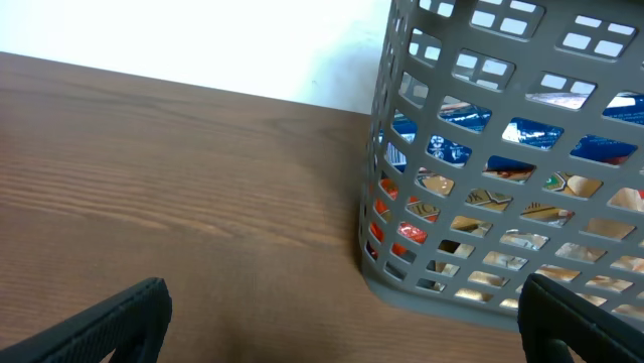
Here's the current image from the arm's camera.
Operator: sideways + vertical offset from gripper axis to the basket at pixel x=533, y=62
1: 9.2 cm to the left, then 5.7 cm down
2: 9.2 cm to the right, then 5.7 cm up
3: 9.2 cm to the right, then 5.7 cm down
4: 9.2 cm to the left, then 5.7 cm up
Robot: 2: 9.2 cm to the right, then 5.7 cm up
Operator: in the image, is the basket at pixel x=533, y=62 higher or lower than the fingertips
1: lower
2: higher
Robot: 2: higher
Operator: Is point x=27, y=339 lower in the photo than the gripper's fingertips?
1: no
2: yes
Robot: 2: yes
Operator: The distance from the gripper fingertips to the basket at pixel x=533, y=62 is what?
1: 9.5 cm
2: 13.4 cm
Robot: 2: 13.4 cm
